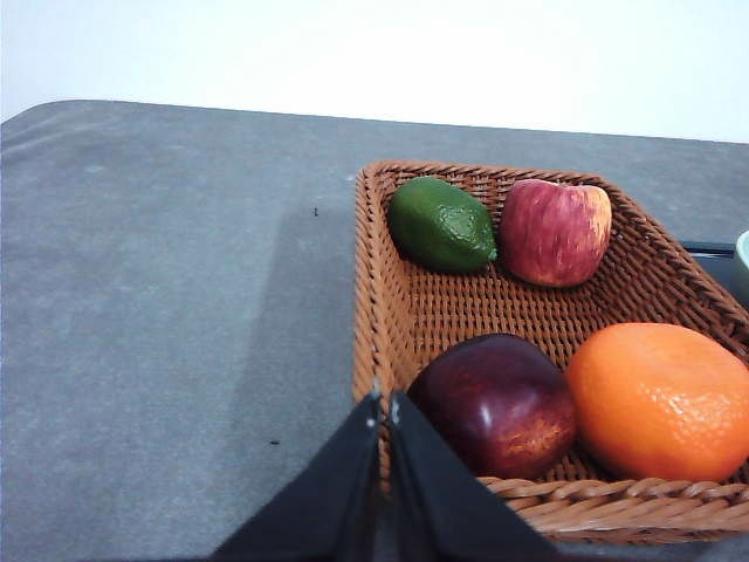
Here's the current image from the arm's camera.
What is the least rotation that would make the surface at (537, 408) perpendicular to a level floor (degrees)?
53 deg

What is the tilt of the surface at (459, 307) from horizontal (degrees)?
1 deg

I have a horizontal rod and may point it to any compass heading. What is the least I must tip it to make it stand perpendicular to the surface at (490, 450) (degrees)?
30 deg

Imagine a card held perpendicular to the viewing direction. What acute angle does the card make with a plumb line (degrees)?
33 deg

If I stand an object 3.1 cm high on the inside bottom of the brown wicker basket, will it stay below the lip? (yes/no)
yes

